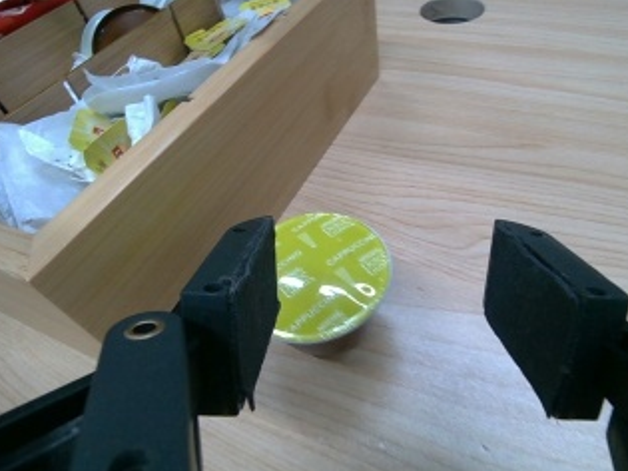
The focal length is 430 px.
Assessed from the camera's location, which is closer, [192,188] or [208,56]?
[192,188]

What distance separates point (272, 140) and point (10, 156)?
0.09m

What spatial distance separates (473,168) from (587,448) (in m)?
0.13

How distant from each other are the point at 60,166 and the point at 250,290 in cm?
10.3

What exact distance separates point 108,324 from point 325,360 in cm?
7.5

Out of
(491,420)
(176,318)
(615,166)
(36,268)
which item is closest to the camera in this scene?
(176,318)

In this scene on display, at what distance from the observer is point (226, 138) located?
6.53 inches

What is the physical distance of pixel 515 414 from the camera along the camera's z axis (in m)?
0.14

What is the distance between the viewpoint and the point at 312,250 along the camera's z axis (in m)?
0.15

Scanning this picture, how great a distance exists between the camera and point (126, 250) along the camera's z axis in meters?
0.14

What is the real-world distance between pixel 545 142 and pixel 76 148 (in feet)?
0.70

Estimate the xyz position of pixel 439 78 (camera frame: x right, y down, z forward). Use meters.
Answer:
(0.081, -0.100, 0.272)

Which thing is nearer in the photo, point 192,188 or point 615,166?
point 192,188

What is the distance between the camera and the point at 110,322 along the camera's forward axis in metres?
0.14

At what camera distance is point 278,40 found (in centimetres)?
17.8

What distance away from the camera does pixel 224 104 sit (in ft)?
0.53

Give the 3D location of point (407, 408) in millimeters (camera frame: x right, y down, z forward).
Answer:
(32, 60, 147)

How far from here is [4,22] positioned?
0.752 ft

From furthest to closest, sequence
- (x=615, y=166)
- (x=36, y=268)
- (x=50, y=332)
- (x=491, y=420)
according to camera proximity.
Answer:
(x=615, y=166), (x=50, y=332), (x=491, y=420), (x=36, y=268)

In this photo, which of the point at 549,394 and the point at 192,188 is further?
the point at 192,188

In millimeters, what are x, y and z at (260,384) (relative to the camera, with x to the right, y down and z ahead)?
(-20, 55, 163)

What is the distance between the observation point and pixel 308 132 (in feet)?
0.72

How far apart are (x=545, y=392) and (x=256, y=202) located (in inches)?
5.68
